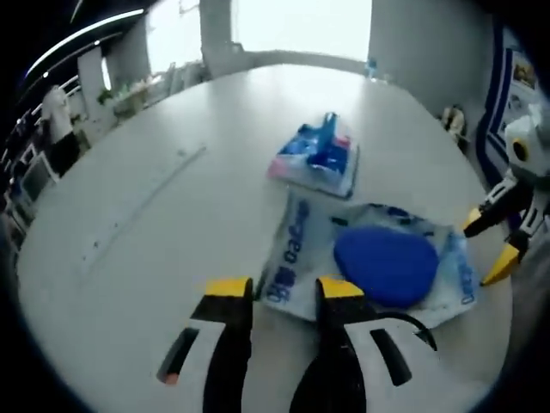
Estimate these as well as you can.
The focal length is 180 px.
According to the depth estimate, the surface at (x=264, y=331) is 104 mm from the camera.
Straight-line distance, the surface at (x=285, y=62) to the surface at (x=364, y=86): 1428 mm.
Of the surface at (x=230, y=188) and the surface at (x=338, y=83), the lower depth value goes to the surface at (x=230, y=188).
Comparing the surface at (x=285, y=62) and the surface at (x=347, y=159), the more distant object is the surface at (x=285, y=62).
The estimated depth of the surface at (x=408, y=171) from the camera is 233 mm.
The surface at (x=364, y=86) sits 746 mm from the camera.
